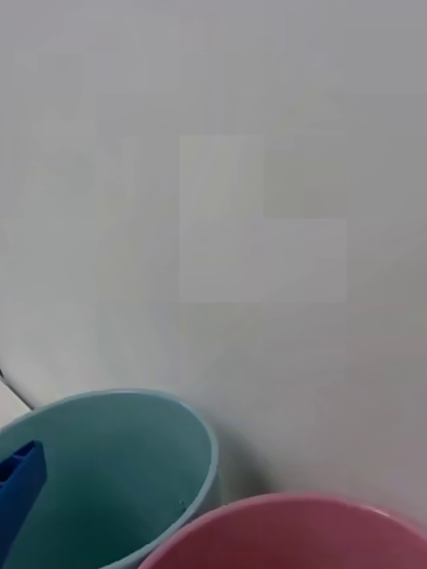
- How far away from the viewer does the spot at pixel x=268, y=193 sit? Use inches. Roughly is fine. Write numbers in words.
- Ten inches
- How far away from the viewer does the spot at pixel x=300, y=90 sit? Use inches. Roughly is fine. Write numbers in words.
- Nine inches
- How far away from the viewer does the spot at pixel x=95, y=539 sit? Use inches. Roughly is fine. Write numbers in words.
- Sixteen inches
